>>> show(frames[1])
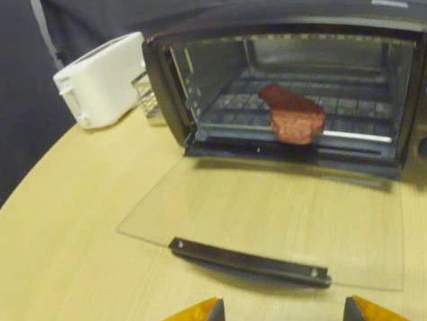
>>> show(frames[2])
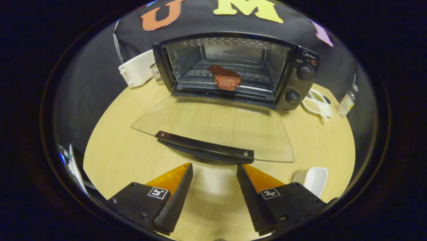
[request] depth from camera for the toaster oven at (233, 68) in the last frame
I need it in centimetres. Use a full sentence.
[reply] The z-distance from the camera to the toaster oven at (233, 68) in the last frame is 32.3 cm.
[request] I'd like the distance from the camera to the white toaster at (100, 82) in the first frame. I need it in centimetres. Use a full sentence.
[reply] In camera coordinates, the white toaster at (100, 82) in the first frame has a depth of 53.1 cm.
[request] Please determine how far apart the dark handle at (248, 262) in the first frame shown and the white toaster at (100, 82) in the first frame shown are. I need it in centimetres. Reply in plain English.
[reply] Straight-line distance, the dark handle at (248, 262) in the first frame shown to the white toaster at (100, 82) in the first frame shown: 48.9 cm.
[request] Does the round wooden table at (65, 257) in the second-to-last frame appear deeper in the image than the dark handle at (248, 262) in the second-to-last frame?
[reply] yes
